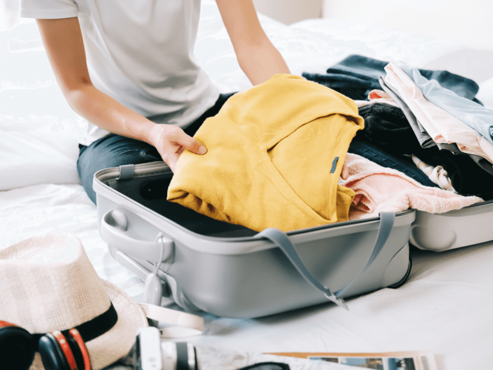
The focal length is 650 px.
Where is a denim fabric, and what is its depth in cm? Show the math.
Position in the image: (370, 71)
Opposite edges: (303, 72), (477, 85)
Apparent span = sqrt((477 - 303)^2 + (85 - 72)^2) = 174 px
True span ≈ 38.4 cm
Distance = focal length * true span / apparent span = 650 * 38.4 / 174 = 143.4 cm
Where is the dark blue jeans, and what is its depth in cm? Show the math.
Position in the image: (127, 150)
Opposite edges: (78, 172), (233, 92)
Apparent span = sqrt((233 - 78)^2 + (172 - 92)^2) = 174 px
True span ≈ 37.1 cm
Distance = focal length * true span / apparent span = 650 * 37.1 / 174 = 138.6 cm
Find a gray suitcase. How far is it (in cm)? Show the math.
Position in the image: (242, 252)
Opposite edges: (101, 229), (406, 277)
Apparent span = sqrt((406 - 101)^2 + (277 - 229)^2) = 309 px
True span ≈ 47.0 cm
Distance = focal length * true span / apparent span = 650 * 47.0 / 309 = 98.9 cm
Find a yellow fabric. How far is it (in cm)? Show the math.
Position in the image: (271, 157)
Opposite edges: (169, 200), (360, 117)
Apparent span = sqrt((360 - 169)^2 + (200 - 117)^2) = 208 px
True span ≈ 34.1 cm
Distance = focal length * true span / apparent span = 650 * 34.1 / 208 = 106.6 cm
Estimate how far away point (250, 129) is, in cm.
108.8
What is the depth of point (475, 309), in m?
1.013
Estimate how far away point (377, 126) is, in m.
1.253
